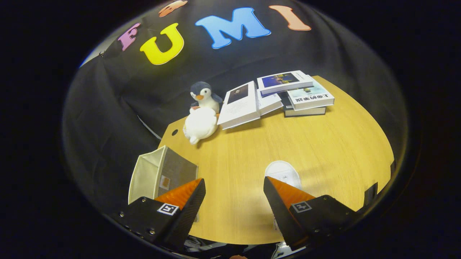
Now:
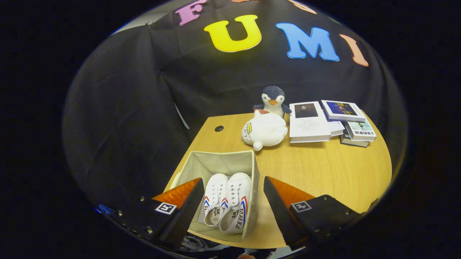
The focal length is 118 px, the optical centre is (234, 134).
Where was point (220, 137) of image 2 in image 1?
[175, 139]
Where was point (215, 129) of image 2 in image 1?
[172, 134]
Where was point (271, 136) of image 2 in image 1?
[202, 128]
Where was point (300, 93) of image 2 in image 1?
[239, 78]
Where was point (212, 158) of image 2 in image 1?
[152, 157]
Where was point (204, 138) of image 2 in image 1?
[165, 144]
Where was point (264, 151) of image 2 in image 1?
[203, 143]
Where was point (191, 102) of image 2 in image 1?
[152, 114]
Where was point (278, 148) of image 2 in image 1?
[216, 137]
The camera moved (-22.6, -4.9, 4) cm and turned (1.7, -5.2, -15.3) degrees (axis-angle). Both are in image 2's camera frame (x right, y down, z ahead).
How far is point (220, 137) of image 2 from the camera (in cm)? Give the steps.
Match in image 1: (175, 139)
Lens distortion: too large to triangulate
Depth by eye ≈ 66.1 cm
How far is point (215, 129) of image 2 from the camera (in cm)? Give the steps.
Match in image 1: (172, 134)
Lens distortion: too large to triangulate
Depth by eye ≈ 73.5 cm
